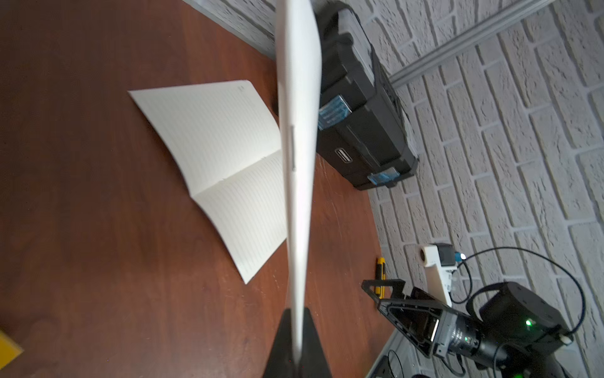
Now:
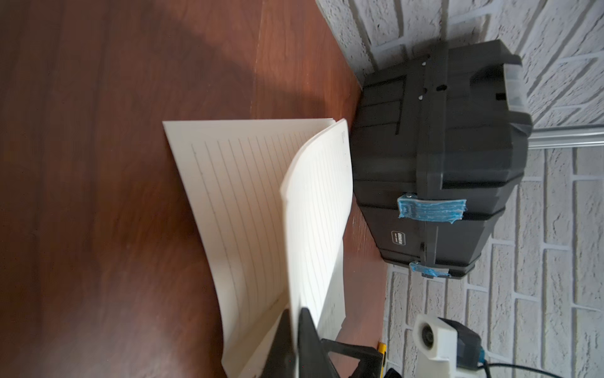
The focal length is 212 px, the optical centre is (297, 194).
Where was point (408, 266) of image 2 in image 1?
[370, 182]
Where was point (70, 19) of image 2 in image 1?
[118, 58]
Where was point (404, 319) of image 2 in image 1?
[399, 238]
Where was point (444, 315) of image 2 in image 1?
[427, 219]
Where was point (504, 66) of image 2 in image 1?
[338, 13]
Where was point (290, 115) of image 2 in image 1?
[218, 82]
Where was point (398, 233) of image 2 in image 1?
[339, 150]
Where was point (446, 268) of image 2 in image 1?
[391, 167]
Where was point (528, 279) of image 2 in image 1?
[478, 161]
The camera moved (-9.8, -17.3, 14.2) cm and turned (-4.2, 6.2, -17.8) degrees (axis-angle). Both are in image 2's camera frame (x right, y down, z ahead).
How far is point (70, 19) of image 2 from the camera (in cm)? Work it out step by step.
Match in image 1: (118, 58)
Lens distortion: small, but non-square pixels can throw off triangulation
Depth by eye ≈ 7.5 cm
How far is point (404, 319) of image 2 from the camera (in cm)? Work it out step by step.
Match in image 1: (399, 238)
Lens distortion: small, but non-square pixels can throw off triangulation
Depth by eye ≈ 63.2 cm
